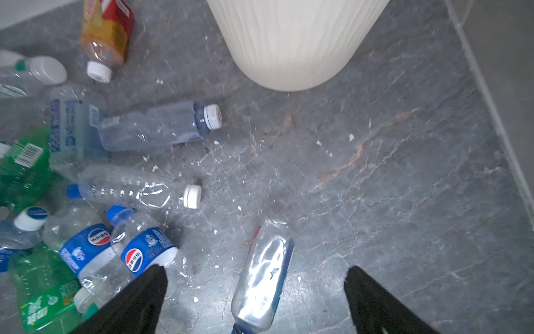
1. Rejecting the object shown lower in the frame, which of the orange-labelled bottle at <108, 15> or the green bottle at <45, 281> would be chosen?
The orange-labelled bottle.
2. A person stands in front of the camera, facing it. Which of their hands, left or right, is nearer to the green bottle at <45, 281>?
Right.
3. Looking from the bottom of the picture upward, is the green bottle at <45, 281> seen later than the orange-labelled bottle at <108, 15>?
No.
